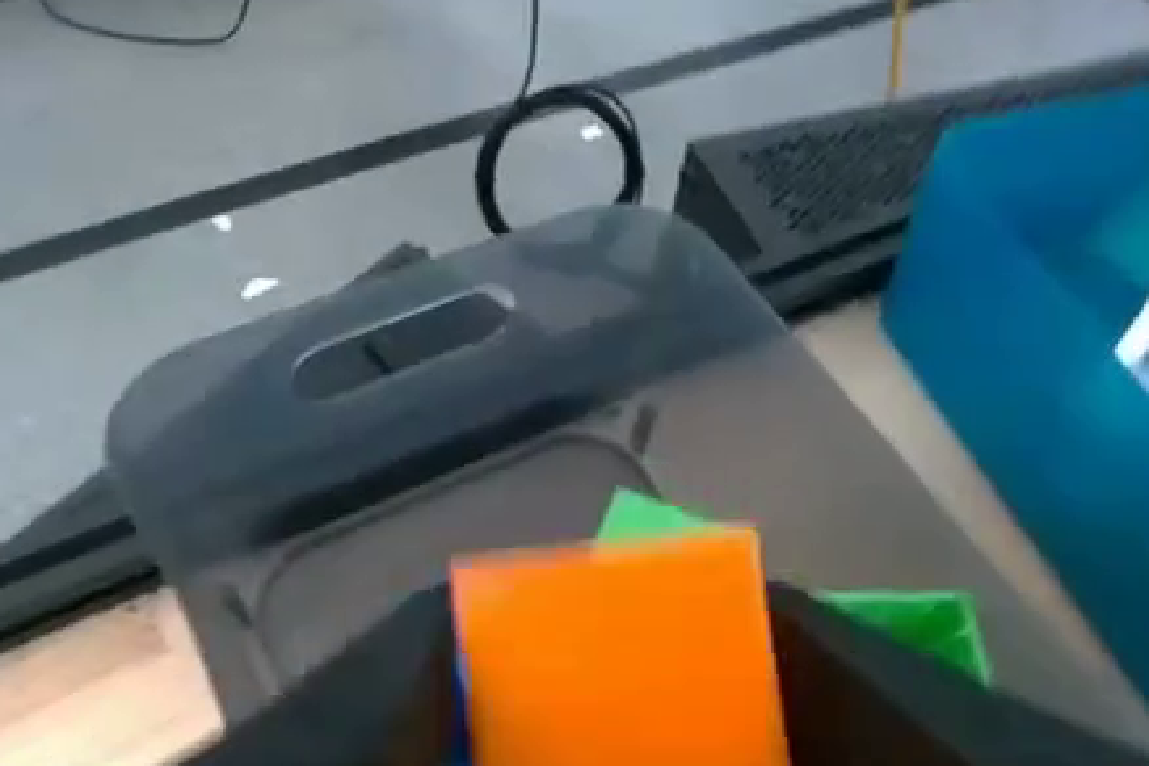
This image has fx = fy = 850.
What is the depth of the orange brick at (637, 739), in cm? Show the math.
True size ≈ 3.0 cm
Edge pixels: (476, 759), (784, 721)
Size in the image = √((784 − 476)² + (759 − 721)²) = 310 px
Depth = focal length × true size ÷ size in the image = 850 × 3.0 ÷ 310 = 8.2 cm
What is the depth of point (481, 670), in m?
0.09
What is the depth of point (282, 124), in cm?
166.8
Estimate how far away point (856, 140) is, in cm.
77.7
